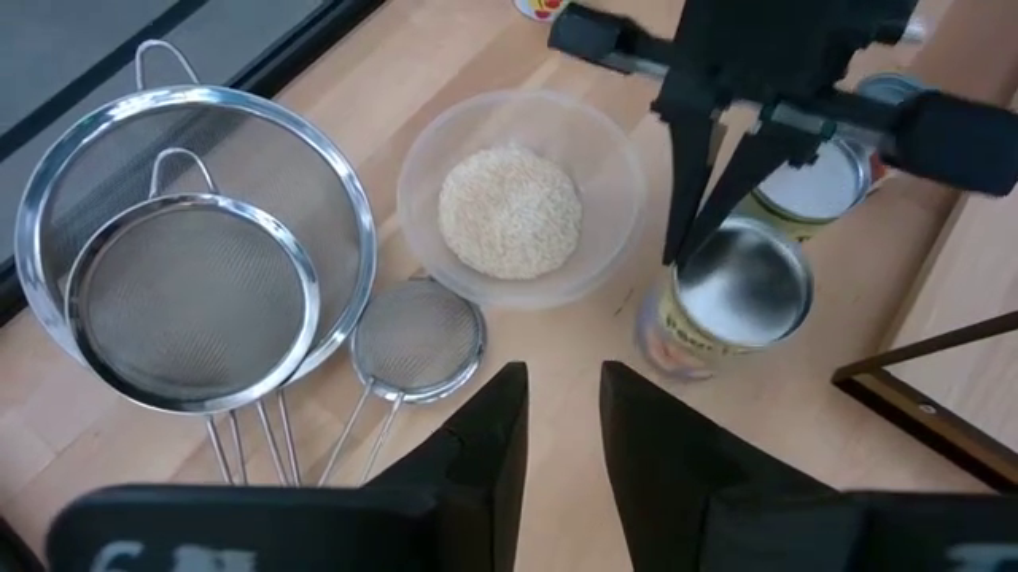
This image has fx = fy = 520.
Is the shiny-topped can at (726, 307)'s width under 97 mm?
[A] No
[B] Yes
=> B
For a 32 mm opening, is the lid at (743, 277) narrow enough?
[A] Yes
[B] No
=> B
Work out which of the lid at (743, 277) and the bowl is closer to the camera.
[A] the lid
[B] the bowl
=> A
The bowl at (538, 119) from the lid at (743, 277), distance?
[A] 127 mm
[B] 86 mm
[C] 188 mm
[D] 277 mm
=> C
